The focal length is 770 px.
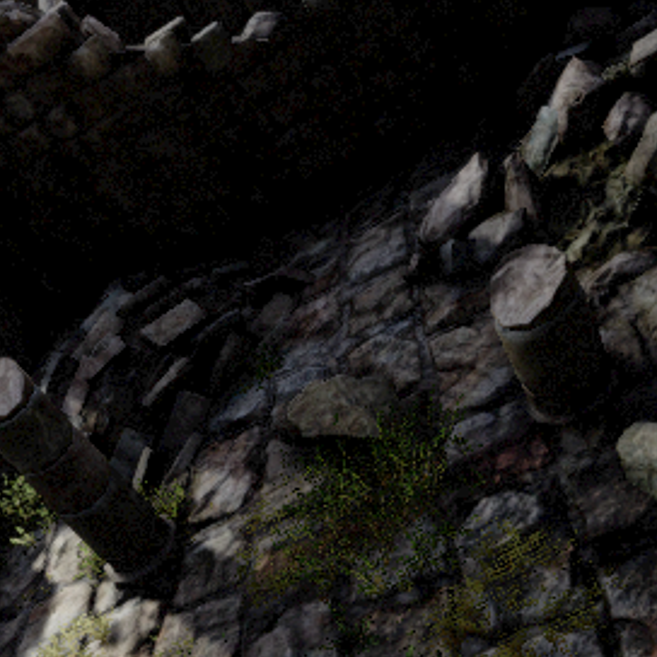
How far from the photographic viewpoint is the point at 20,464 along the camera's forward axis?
18.9 feet

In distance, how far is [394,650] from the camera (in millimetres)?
4863

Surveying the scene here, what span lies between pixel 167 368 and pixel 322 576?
3.55 m

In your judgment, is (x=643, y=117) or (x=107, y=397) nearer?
(x=643, y=117)

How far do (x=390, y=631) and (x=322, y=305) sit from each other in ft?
14.0

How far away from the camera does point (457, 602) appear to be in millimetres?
4834

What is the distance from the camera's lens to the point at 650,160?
21.9 ft

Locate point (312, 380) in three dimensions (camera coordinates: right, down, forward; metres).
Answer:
(-0.18, 0.56, 7.61)

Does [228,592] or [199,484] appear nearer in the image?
[228,592]

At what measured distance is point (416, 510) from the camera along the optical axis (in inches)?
208

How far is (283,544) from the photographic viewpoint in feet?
18.8

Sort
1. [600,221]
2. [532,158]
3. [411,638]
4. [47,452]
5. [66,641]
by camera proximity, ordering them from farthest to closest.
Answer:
[532,158] → [600,221] → [66,641] → [47,452] → [411,638]

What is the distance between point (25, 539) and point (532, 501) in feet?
17.2

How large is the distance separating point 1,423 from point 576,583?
4.12 m

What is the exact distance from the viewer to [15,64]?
9.29m

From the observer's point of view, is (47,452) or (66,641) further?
(66,641)

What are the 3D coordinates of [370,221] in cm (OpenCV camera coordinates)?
(45, -120, 949)

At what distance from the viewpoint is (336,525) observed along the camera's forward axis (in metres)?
5.54

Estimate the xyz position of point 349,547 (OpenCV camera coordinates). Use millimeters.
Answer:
(140, 1680, 5718)

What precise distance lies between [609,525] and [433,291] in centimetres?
335

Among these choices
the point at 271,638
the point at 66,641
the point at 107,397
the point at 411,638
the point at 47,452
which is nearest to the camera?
the point at 411,638

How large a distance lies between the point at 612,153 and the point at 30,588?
676 centimetres

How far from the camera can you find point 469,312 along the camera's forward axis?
23.4ft
